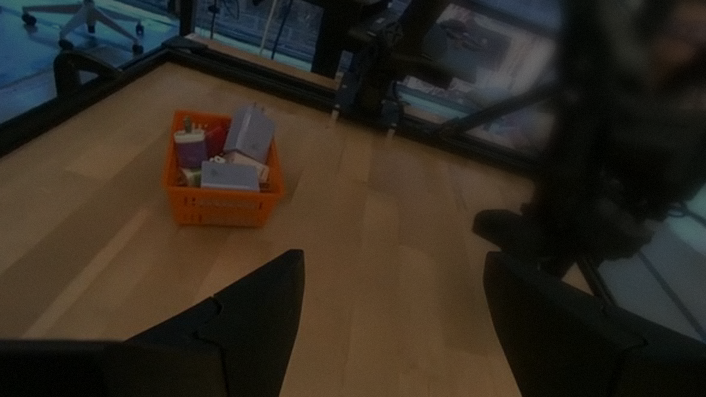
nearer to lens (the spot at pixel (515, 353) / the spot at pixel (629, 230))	the spot at pixel (515, 353)
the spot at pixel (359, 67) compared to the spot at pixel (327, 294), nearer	the spot at pixel (327, 294)
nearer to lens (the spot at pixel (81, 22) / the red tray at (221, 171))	the red tray at (221, 171)
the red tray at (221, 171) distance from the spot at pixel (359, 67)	404 mm
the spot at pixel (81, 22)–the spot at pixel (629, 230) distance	3041 mm
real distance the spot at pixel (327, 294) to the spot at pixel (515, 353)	311 mm
